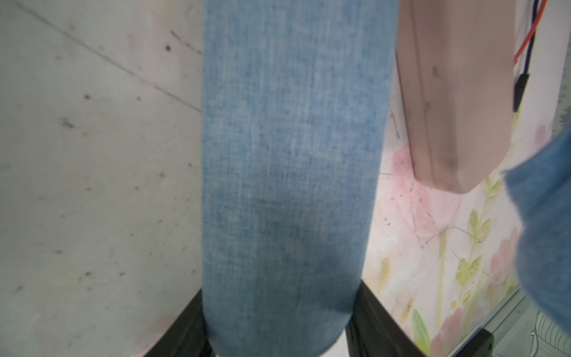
Input: For the pink case at (454, 92) to be kept by the crop, which half of the frame should be trimmed off, left or right?
Output: left
Input: In an unaltered print of this photo, which half, right or left, should you tell a friend to check for the pink case at (454, 92)?
Output: right
